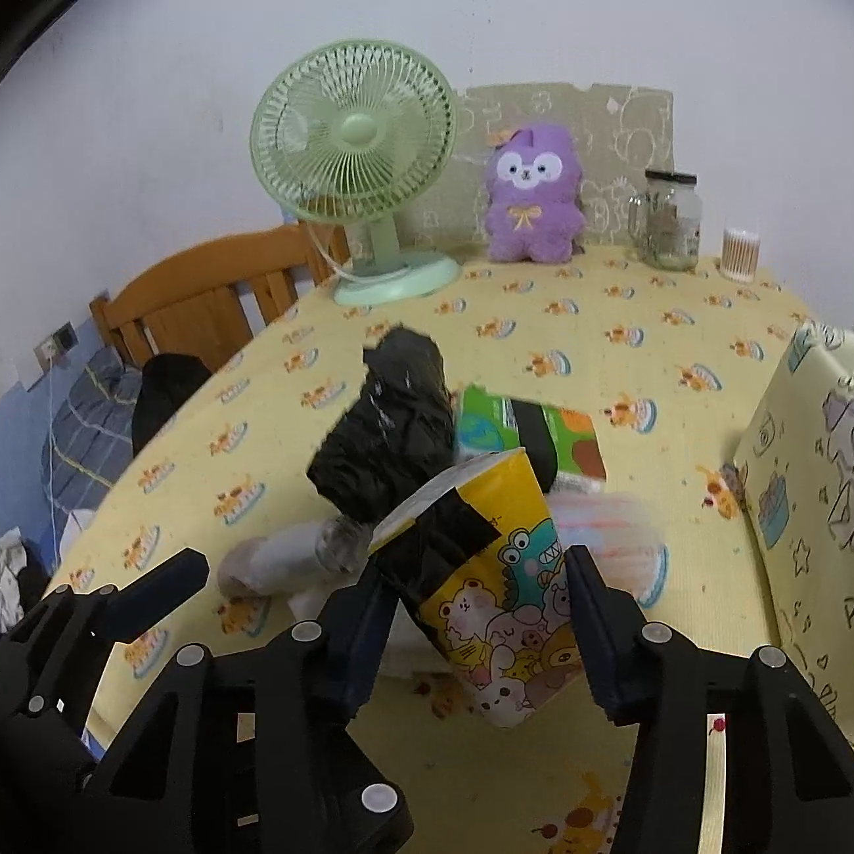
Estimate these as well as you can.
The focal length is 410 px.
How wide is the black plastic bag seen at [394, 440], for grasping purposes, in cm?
4.7
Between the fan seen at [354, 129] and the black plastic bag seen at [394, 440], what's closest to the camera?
black plastic bag
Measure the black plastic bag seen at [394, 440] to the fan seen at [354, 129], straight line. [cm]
33.7
